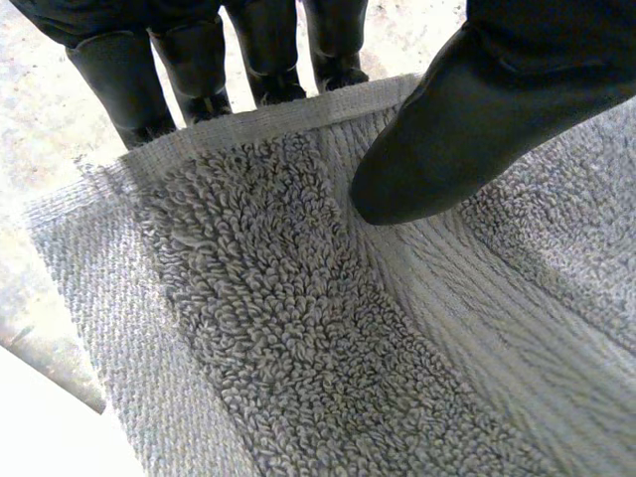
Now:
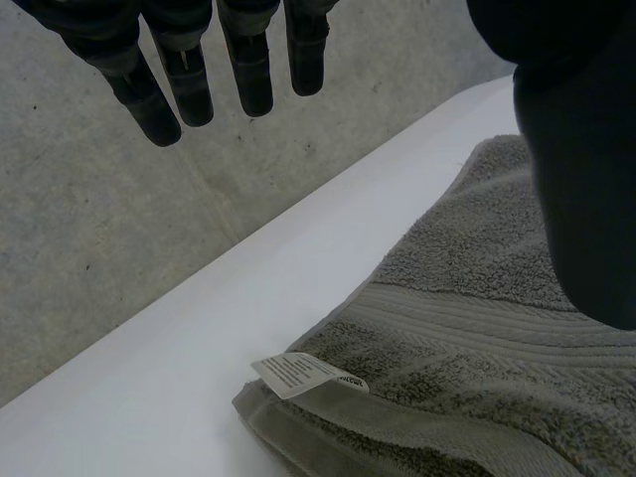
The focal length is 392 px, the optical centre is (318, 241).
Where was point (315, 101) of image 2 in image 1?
out of view
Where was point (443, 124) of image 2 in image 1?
out of view
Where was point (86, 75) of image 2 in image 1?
out of view
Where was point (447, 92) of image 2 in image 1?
out of view
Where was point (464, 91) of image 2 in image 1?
out of view
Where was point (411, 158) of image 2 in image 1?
out of view
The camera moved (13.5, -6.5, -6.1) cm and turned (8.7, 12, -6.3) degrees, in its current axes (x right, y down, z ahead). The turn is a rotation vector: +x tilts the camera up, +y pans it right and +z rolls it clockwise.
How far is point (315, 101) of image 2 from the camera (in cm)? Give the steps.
Match in image 1: out of view, so can't triangulate
Depth ≈ 73.7 cm
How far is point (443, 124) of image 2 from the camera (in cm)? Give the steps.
Match in image 1: out of view, so can't triangulate
Depth ≈ 71.6 cm
